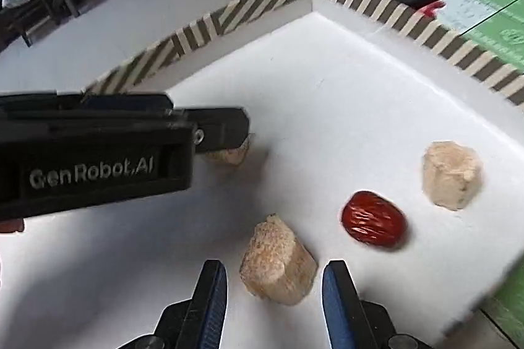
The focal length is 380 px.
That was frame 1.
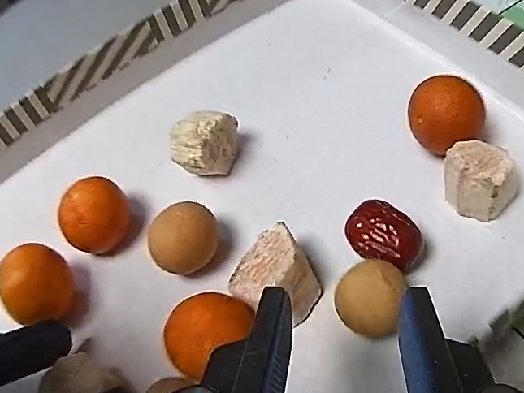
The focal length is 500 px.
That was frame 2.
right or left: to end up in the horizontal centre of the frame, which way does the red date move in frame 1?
left
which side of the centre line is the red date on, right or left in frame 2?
right
